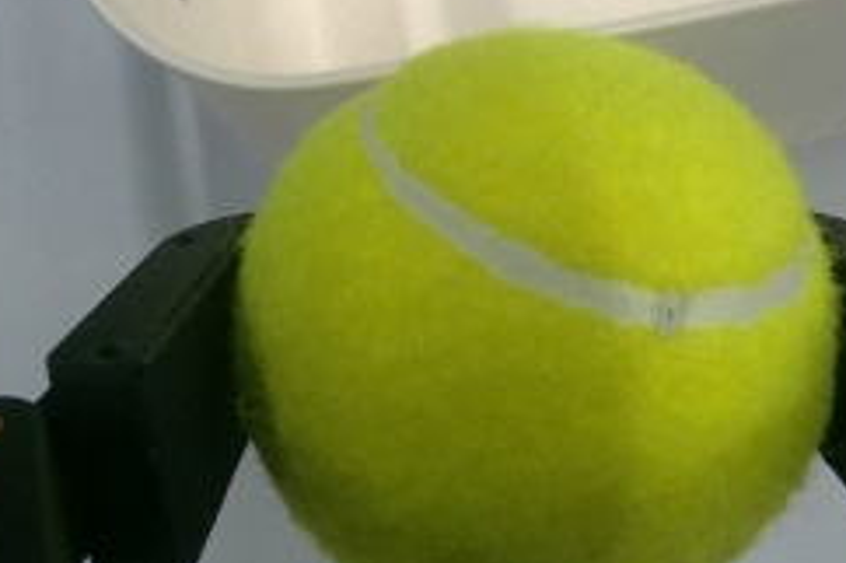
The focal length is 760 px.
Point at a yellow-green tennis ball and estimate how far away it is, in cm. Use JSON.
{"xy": [540, 291], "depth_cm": 6.7}
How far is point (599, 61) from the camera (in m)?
0.081
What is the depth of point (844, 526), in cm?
24.1
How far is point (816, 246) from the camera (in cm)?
8.2
